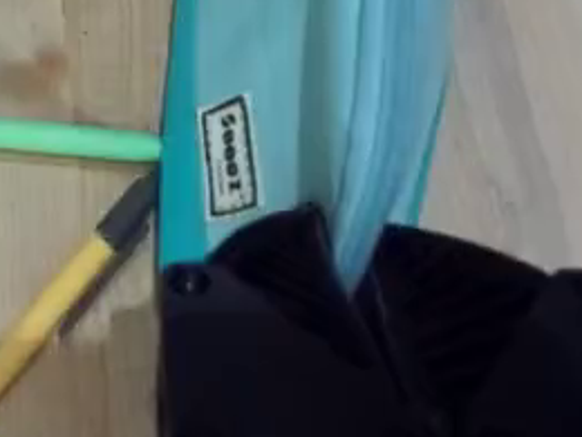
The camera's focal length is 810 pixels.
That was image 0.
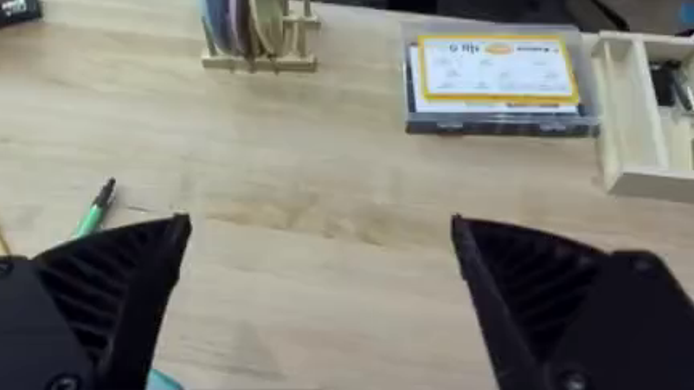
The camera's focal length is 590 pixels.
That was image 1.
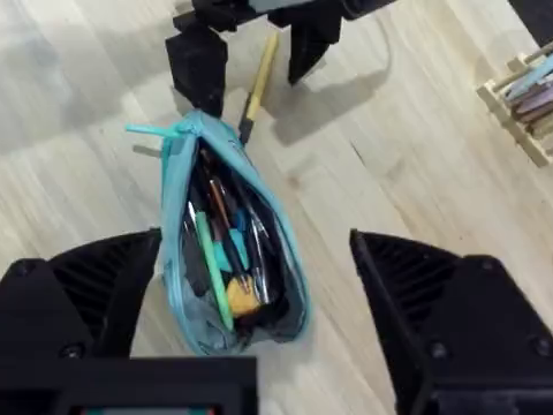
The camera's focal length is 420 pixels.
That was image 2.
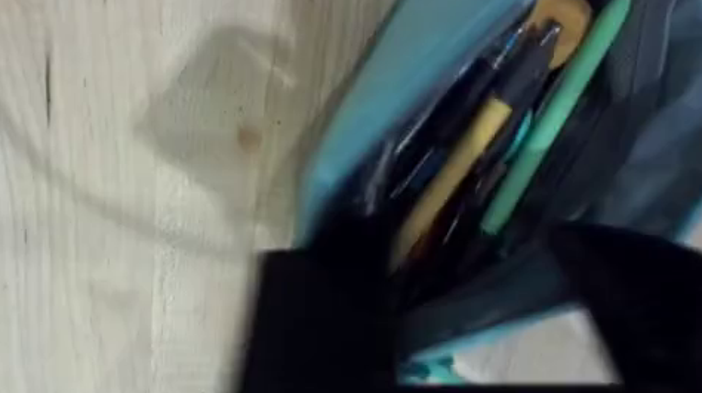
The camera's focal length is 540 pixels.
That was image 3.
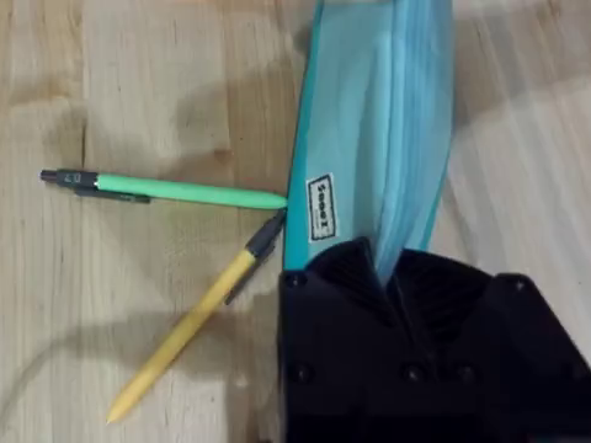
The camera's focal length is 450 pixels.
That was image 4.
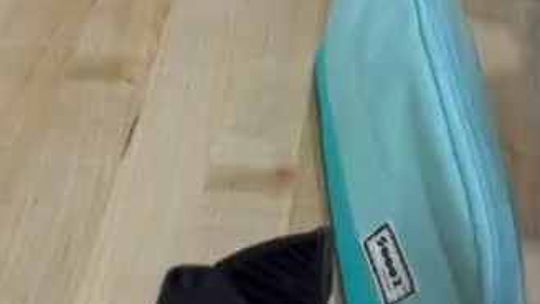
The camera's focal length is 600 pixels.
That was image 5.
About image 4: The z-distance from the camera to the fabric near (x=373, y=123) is 7.7 in.
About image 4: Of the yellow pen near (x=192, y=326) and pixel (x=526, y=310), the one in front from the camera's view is pixel (x=526, y=310).
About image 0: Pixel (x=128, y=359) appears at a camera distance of 9.9 in.
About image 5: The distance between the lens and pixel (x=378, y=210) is 9.9 in.
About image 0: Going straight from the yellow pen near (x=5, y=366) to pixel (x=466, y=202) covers 6.4 in.
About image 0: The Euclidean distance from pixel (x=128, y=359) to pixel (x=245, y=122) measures 3.3 in.
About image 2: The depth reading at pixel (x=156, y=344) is 15.8 in.
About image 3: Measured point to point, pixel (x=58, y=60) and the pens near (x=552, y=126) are 8.2 in apart.
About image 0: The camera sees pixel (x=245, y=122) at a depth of 8.9 in.
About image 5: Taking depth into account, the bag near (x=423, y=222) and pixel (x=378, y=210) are 1.1 in apart.
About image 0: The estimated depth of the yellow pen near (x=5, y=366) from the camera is 9.3 in.
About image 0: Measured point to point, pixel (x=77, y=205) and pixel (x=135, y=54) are 2.3 in apart.
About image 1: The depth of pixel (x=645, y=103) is 23.5 in.
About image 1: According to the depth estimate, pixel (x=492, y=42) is 25.1 in from the camera.
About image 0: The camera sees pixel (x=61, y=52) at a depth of 10.7 in.
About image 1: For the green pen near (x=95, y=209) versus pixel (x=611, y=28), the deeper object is pixel (x=611, y=28).
